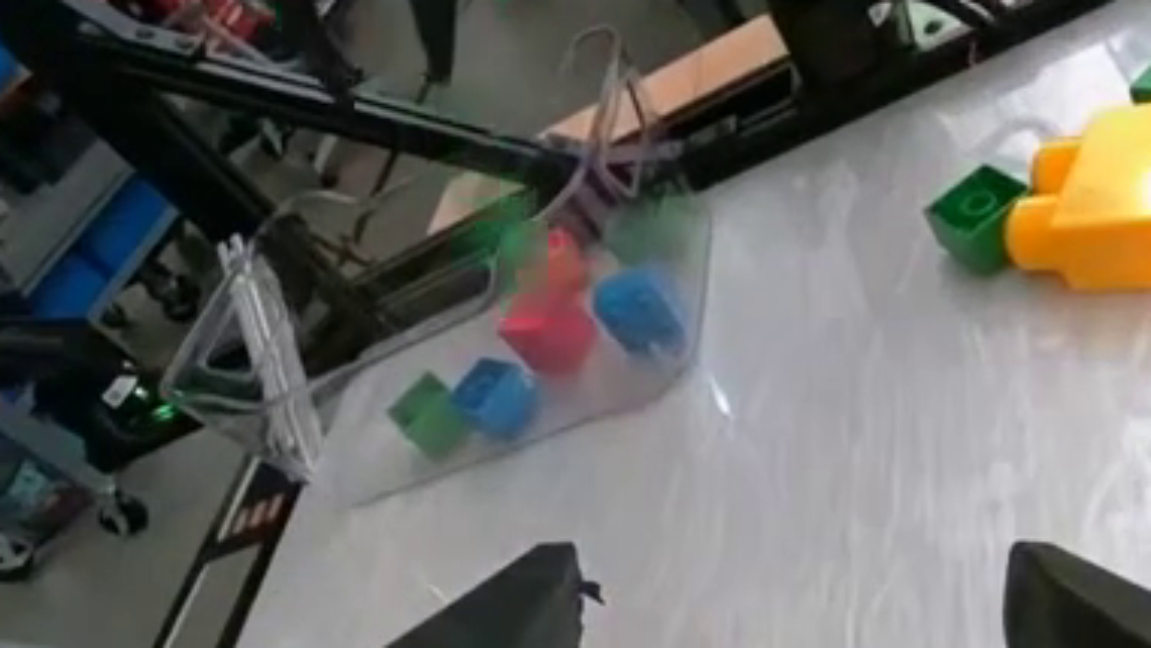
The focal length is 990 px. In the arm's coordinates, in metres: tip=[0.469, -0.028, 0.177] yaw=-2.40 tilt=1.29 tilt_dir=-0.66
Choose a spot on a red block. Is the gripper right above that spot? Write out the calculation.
Red block: pixel (549, 331)
Where the gripper would land: below the image
Error right in the image ≈ -0.144 m
Error up in the image ≈ 0.289 m
Image right, in the arm's axes = (cos(yaw), sin(yaw)) = (cos(-2.40), sin(-2.40)) = (-0.737, -0.675)
Image up, in the arm's axes = (-sin(yaw), cos(yaw)) = (0.675, -0.737)
Move = error right × image right + error up × image up = -0.144 × (-0.737, -0.675) + 0.289 × (0.675, -0.737) = (0.301, -0.116) m
Goal = tip + move = (0.469, -0.028) + (0.301, -0.116) = (0.770, -0.144) m
Distance to move = √(0.301² + (-0.116)²) = 0.323 m
Lined up (within 0.02 m)? 0.323 ≥ 0.02, so no
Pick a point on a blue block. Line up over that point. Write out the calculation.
Blue block: pixel (495, 398)
Where the gripper would land: below the image
Error right in the image ≈ -0.191 m
Error up in the image ≈ 0.295 m
Image right, in the arm's axes = (cos(yaw), sin(yaw)) = (cos(-2.40), sin(-2.40)) = (-0.737, -0.675)
Image up, in the arm's axes = (-sin(yaw), cos(yaw)) = (0.675, -0.737)
Move = error right × image right + error up × image up = -0.191 × (-0.737, -0.675) + 0.295 × (0.675, -0.737) = (0.340, -0.088) m
Goal = tip + move = (0.469, -0.028) + (0.340, -0.088) = (0.809, -0.116) m
Distance to move = √(0.340² + (-0.088)²) = 0.351 m
Lined up to begin with (within 0.02 m)? 0.351 ≥ 0.02, so no
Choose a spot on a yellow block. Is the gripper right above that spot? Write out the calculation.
Yellow block: pixel (1107, 219)
Where the gripper would land: below the image
Error right in the image ≈ 0.076 m
Error up in the image ≈ 0.223 m
Image right, in the arm's axes = (cos(yaw), sin(yaw)) = (cos(-2.40), sin(-2.40)) = (-0.737, -0.675)
Image up, in the arm's axes = (-sin(yaw), cos(yaw)) = (0.675, -0.737)
Move = error right × image right + error up × image up = 0.076 × (-0.737, -0.675) + 0.223 × (0.675, -0.737) = (0.095, -0.216) m
Goal = tip + move = (0.469, -0.028) + (0.095, -0.216) = (0.564, -0.244) m
Distance to move = √(0.095² + (-0.216)²) = 0.236 m
Lined up (within 0.02 m)? 0.236 ≥ 0.02, so no
